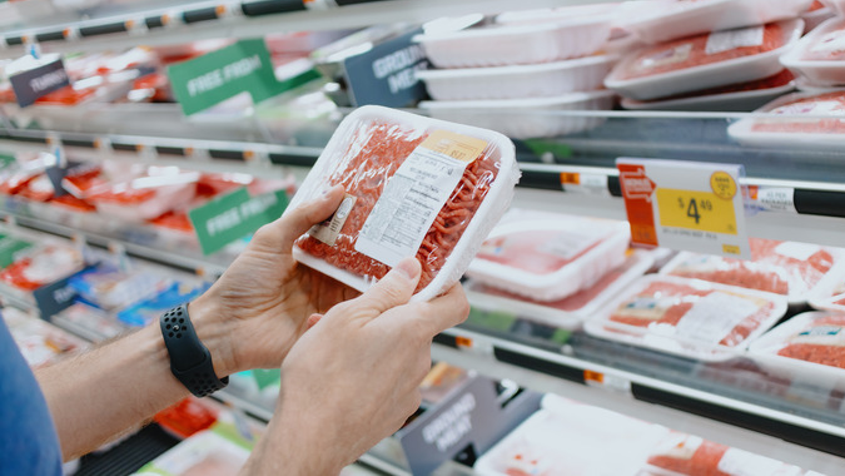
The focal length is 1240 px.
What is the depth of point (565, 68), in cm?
127.9
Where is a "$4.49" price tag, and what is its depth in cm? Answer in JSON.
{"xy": [685, 206], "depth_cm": 109.5}
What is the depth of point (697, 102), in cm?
122.7
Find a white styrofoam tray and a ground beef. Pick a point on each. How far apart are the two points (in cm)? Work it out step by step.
White styrofoam tray: at (704, 72), depth: about 118.7 cm
Ground beef: at (368, 187), depth: about 102.7 cm
Offset across the image: about 32.5 cm
Depth offset = 118.7 - 102.7 = 16.0 cm
Total distance = sqrt(offset across the image^2 + depth offset^2) = sqrt(32.5^2 + 16.0^2) = 36.2 cm
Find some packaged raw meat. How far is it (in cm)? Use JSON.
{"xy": [836, 128], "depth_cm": 105.5}
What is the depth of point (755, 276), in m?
1.322
